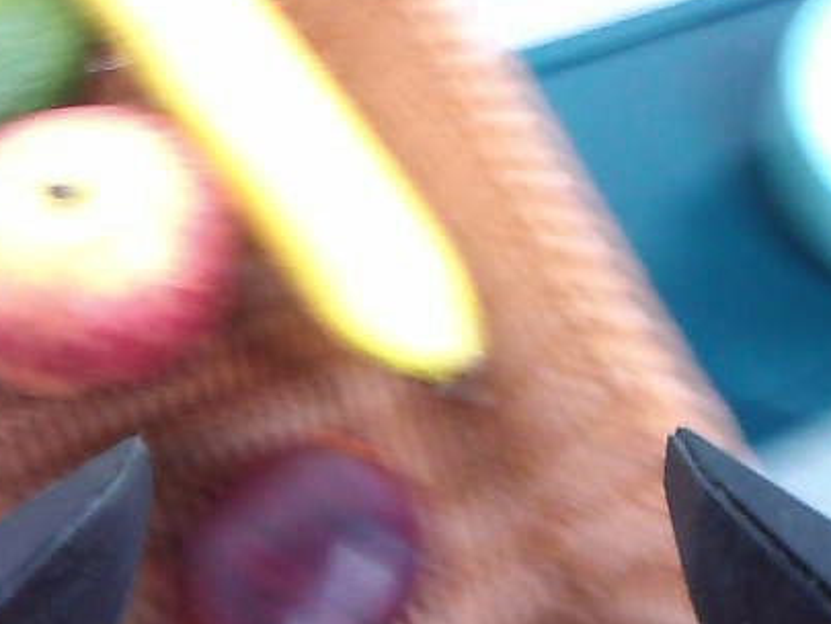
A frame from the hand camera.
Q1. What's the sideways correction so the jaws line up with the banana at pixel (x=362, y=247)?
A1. left: 0.014 meters

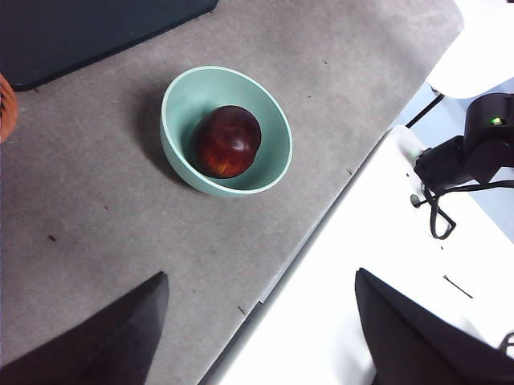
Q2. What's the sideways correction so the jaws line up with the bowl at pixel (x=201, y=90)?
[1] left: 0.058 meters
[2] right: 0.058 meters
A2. [1]

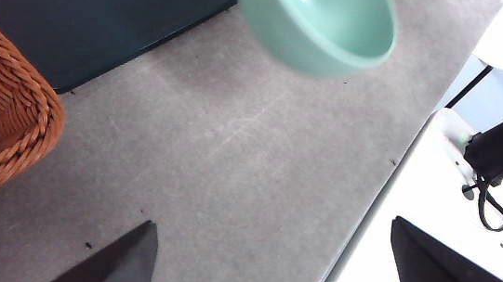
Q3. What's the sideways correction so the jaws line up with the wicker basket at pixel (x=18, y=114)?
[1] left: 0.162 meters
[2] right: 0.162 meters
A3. [1]

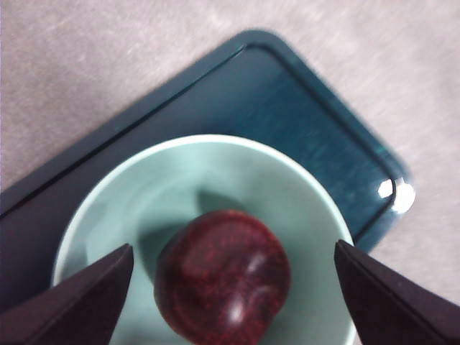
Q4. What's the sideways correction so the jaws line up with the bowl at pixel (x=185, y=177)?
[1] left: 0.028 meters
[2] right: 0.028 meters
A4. [1]

